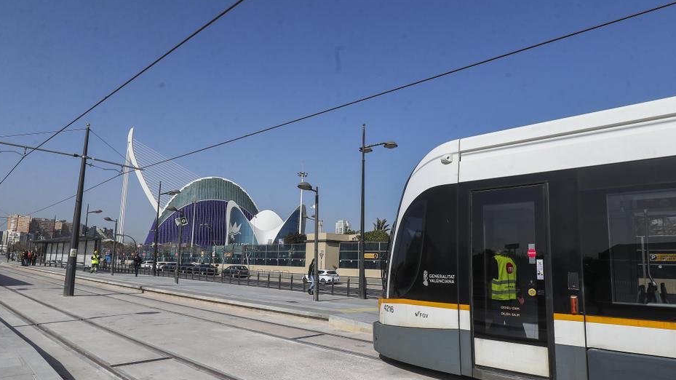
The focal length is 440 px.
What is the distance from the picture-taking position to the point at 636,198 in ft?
14.8

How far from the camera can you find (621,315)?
433 cm

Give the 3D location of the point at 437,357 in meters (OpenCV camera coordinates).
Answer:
(1.35, 2.27, 5.75)

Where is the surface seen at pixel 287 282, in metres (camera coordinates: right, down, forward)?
(-3.22, 5.96, 27.82)

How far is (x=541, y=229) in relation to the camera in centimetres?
511

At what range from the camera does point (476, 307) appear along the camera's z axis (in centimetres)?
544

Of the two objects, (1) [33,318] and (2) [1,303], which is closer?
(1) [33,318]

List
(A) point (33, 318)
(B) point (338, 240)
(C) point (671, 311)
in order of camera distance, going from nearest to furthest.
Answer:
(C) point (671, 311), (A) point (33, 318), (B) point (338, 240)

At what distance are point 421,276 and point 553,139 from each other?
246 centimetres

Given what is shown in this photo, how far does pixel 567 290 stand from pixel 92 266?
40339mm

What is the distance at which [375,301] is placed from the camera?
1802 cm

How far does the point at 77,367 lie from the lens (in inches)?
273

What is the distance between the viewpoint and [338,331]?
34.1ft

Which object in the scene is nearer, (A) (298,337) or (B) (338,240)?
(A) (298,337)

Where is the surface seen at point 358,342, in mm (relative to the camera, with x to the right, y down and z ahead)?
(432, 3176, 8931)

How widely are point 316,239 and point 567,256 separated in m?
13.7

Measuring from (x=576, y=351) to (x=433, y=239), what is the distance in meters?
2.18

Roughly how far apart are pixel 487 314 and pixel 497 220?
1206 millimetres

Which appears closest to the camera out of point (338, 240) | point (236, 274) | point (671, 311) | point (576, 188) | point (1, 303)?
point (671, 311)

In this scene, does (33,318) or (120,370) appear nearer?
(120,370)

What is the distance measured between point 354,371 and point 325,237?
1758 inches

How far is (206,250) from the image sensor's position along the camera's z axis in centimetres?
6859

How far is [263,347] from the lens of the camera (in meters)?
8.34
